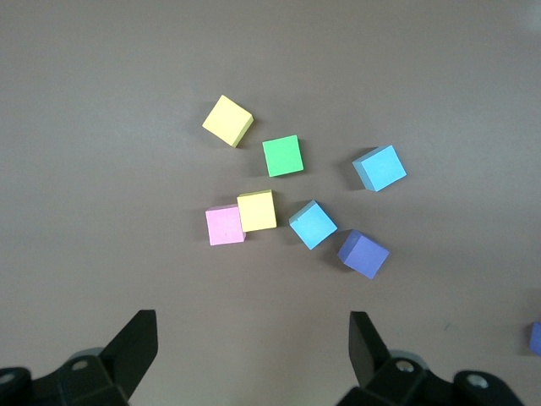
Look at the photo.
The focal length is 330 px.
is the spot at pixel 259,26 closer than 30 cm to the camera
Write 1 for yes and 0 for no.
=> 0
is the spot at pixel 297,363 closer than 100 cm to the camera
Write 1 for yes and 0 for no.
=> 1
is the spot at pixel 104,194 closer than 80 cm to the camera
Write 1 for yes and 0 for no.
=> 1
